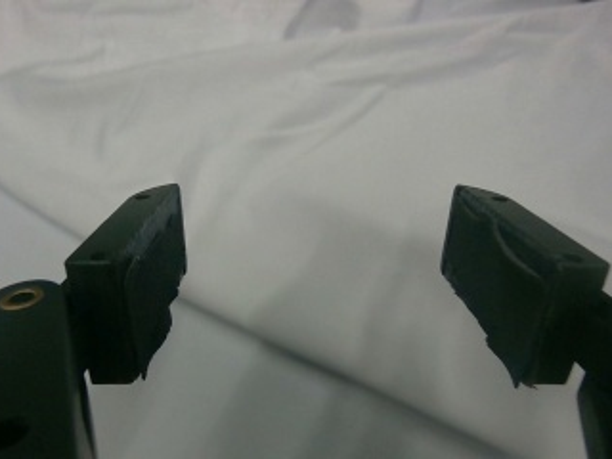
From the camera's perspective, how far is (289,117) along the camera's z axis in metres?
0.18

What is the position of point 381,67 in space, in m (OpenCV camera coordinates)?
(0.034, -0.073, 0.189)

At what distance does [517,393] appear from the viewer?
4.49 inches

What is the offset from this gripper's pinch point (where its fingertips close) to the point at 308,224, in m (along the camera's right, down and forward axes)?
(-0.004, -0.004, 0.035)

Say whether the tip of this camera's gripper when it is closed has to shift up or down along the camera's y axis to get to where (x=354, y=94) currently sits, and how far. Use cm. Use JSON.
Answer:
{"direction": "up", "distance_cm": 6.0}

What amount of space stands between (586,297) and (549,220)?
0.08 metres

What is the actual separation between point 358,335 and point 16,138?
0.574 ft

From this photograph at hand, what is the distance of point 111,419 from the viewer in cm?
11.7

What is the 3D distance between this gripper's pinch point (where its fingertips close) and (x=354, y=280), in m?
0.03

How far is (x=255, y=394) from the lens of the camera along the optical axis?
0.12 m

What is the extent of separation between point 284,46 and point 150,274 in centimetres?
16.1

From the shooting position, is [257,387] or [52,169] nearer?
[257,387]

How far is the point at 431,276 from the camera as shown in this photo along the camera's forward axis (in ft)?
0.44

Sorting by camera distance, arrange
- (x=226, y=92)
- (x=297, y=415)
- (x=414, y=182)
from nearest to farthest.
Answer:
(x=297, y=415) → (x=414, y=182) → (x=226, y=92)

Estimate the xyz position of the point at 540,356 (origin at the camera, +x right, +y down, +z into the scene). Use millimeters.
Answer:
(40, 22, 72)

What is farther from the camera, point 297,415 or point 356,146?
point 356,146

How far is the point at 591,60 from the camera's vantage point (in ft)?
0.60

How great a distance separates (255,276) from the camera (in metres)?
0.14

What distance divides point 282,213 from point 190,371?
6.2 centimetres

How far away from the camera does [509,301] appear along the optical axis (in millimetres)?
80

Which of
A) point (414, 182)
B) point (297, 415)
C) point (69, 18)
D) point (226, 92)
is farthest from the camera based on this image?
point (69, 18)

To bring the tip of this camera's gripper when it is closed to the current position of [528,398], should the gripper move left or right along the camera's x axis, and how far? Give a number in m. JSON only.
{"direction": "right", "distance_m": 0.055}

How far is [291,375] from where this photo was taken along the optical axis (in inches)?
4.74

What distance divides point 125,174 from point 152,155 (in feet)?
0.04

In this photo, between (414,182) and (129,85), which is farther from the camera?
(129,85)

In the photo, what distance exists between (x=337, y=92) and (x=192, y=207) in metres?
0.08

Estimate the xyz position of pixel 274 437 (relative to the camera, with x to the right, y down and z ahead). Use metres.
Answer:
(-0.009, 0.056, 0.112)
